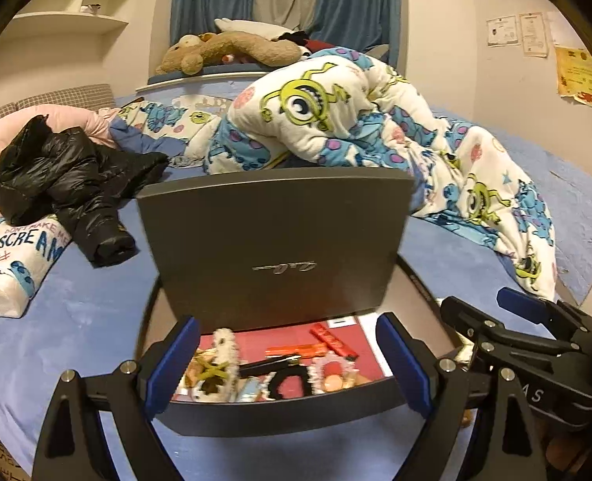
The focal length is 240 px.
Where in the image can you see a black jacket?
(67,182)

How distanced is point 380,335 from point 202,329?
273mm

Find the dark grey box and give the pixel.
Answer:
(278, 415)

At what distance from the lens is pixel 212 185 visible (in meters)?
0.21

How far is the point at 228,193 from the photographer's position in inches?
8.57

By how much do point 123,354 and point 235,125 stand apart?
0.59m

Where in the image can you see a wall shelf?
(67, 20)

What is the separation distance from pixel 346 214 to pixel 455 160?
2.319 feet

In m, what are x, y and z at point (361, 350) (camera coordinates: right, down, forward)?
(0.094, 0.154, 0.306)

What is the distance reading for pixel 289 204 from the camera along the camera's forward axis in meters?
0.24

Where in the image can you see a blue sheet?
(79,311)

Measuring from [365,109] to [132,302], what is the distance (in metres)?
0.76

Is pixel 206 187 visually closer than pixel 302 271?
Yes

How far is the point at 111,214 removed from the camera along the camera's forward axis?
0.44 meters

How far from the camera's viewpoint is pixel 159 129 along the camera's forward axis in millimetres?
1028

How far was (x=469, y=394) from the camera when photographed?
50 millimetres

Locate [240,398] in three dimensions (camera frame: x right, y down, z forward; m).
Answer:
(-0.063, 0.181, 0.227)

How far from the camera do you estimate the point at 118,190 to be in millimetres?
653

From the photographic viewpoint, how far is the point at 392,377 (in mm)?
158

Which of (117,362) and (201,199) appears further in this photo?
(117,362)

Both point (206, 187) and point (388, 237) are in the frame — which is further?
point (388, 237)

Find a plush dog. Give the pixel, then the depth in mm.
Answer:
(224, 51), 946 mm

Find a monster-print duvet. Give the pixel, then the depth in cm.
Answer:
(334, 116), 56.2 cm
